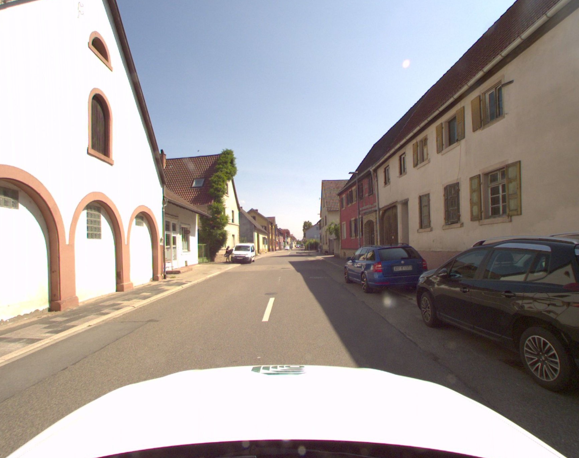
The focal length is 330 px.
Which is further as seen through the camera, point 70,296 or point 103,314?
point 70,296

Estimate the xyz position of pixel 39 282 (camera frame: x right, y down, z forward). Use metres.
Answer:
(-5.97, 1.25, 7.38)

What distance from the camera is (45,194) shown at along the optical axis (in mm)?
7414

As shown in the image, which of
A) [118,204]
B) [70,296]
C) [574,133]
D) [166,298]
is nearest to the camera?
[574,133]

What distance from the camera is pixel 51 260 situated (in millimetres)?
7797

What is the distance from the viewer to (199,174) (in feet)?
107

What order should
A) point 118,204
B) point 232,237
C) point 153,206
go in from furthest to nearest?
1. point 232,237
2. point 153,206
3. point 118,204

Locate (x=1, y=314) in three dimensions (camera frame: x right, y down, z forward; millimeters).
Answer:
(-5897, 1715, 6281)

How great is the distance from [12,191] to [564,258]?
944 cm

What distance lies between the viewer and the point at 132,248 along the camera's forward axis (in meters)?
12.4

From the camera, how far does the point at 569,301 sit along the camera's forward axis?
3.18 meters

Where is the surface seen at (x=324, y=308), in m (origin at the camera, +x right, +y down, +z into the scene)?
(0.79, 1.83, 7.55)

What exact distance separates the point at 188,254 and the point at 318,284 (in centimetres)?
1390

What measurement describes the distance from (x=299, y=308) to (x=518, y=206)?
20.5ft

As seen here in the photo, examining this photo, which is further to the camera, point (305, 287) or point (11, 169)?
point (305, 287)

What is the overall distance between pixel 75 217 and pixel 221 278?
769 cm

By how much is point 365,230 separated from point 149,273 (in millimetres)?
14727

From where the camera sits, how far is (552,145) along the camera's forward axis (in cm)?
780

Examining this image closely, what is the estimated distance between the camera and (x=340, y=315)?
6823 mm

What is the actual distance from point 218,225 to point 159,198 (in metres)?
14.7

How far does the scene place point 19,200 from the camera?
273 inches

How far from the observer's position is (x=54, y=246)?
7795 millimetres

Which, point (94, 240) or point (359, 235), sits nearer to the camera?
point (94, 240)
